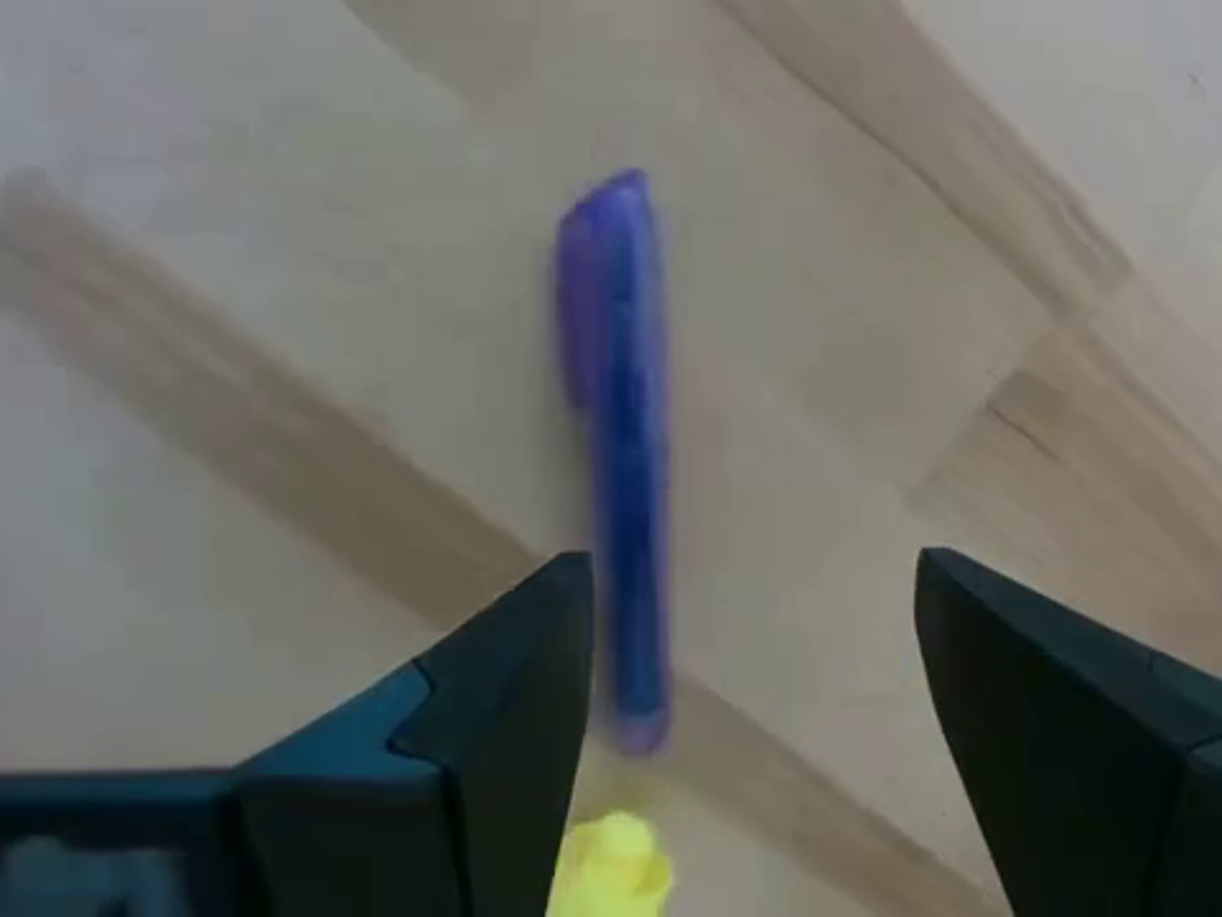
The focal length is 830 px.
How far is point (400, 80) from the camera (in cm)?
12.0
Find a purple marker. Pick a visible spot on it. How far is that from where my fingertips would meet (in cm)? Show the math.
Where the fingertips would meet: at (772, 593), depth ≈ 10.9 cm
Purple marker: at (617, 436), depth ≈ 13.0 cm
Forward = object depth - fingertip depth = 13.0 - 10.9 = 2.1 cm
Right of the fingertips ≈ -2.2 cm
Down from the fingertips ≈ -2.1 cm
Total distance = √(forward² + right² + down²) = √(2.1² + (-2.2)² + (-2.1)²) = 3.7 cm
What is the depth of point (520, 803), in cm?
7.3
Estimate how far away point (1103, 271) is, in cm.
14.3
